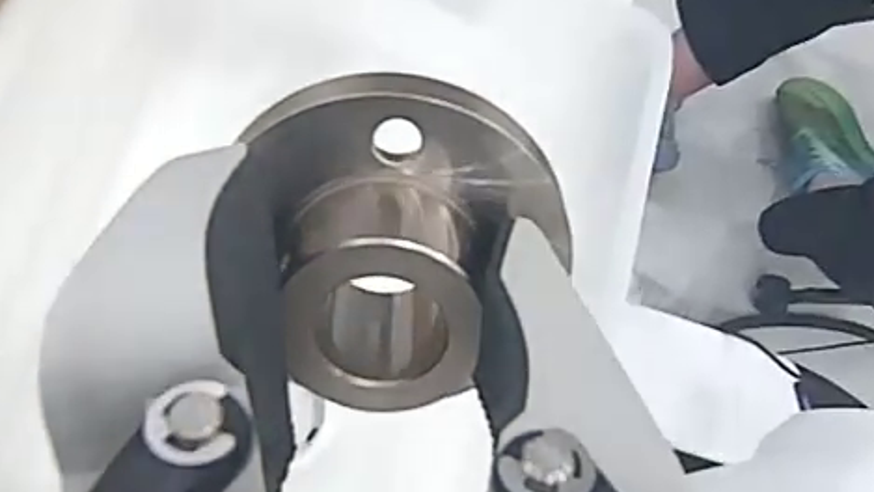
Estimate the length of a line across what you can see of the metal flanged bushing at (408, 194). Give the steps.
True span ≈ 4.8 cm
Opposite edges: (385, 76), (448, 396)
Span in the image = √((448 - 385)² + (396 - 76)²) = 326 px
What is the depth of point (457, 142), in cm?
11.8
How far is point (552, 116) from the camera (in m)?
0.415
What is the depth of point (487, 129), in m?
0.118
